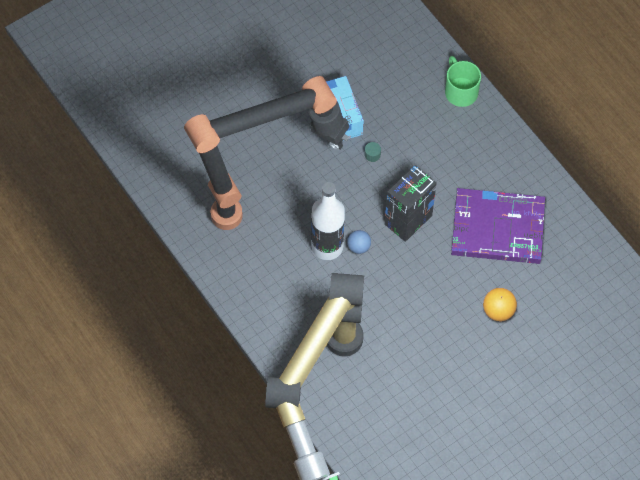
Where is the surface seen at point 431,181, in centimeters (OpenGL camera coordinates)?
(26.0, 13.6, -448.1)

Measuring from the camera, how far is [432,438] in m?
4.39

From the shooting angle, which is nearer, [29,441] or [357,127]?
[357,127]

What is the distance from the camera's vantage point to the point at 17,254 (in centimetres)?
532.3

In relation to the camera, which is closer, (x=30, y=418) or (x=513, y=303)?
(x=513, y=303)

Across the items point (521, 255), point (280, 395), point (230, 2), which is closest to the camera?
point (280, 395)

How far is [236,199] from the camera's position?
4508mm

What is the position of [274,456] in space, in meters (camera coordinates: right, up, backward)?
(-0.120, -0.570, -5.070)

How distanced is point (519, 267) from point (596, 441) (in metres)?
0.46

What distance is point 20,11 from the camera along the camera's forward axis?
18.595 feet

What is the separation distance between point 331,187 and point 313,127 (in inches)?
8.64

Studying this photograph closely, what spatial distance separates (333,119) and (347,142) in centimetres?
31.7

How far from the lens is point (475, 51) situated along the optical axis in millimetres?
5617

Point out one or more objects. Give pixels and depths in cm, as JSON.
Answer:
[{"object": "mug", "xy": [462, 82], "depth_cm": 479.7}, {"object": "ball", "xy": [359, 241], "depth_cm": 454.7}]

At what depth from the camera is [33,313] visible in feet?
17.21

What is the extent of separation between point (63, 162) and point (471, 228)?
4.582 ft

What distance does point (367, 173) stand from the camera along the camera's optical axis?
4688 millimetres

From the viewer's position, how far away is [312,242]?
4557 millimetres
